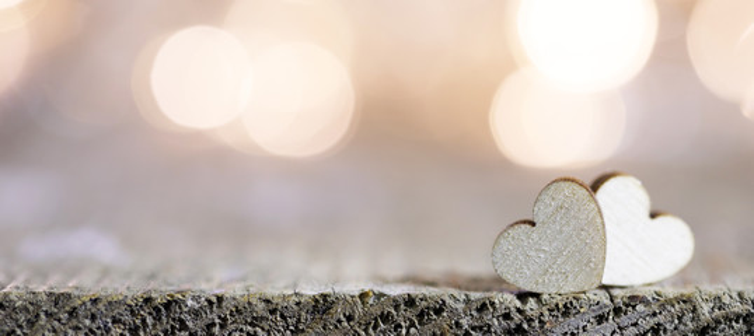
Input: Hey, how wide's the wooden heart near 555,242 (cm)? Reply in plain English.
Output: Around 2.0 centimeters, I'd say.
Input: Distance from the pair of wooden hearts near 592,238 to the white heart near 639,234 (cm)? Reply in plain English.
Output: Estimated: 1.3 centimeters.
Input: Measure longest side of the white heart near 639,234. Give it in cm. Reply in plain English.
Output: around 2.1 centimeters
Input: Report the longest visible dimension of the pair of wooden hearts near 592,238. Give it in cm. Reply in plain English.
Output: Probably 3.4 centimeters.
